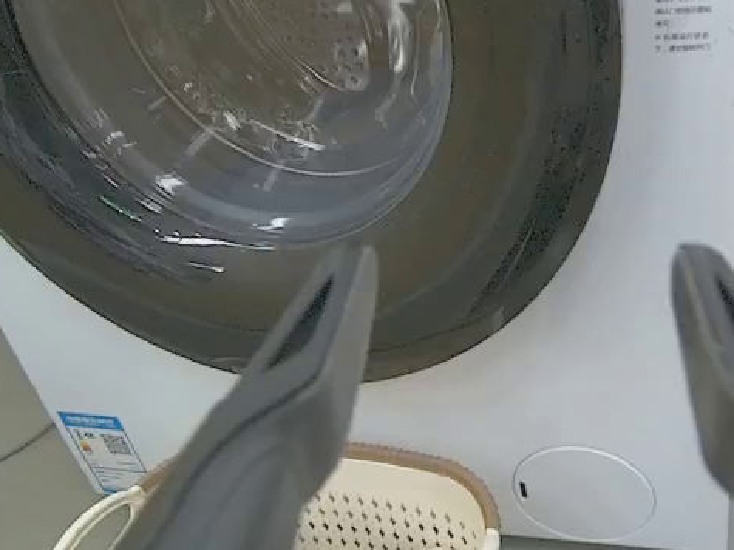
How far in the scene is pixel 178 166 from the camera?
1.964 ft

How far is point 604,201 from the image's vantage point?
17.49 inches

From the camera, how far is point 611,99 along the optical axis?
0.364 metres

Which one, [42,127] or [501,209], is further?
[42,127]

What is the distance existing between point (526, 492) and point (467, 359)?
0.144 meters

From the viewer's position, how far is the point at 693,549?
59.6cm

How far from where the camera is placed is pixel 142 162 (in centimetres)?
59.4

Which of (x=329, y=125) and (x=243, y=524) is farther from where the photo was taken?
(x=329, y=125)

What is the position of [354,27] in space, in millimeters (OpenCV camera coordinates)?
(-7, -159, 484)

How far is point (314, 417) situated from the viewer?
8.8 centimetres

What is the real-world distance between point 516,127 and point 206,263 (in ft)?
0.862

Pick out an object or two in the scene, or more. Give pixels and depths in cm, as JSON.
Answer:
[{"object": "door", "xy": [220, 13], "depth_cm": 52.6}]

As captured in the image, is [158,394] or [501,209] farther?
[158,394]

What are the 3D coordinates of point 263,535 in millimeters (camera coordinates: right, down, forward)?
(-9, 25, 77)

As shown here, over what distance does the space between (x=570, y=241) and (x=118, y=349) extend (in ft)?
1.398

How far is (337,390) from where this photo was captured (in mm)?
92

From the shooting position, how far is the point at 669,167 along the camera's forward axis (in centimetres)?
41.5

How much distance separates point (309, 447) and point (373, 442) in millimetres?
564
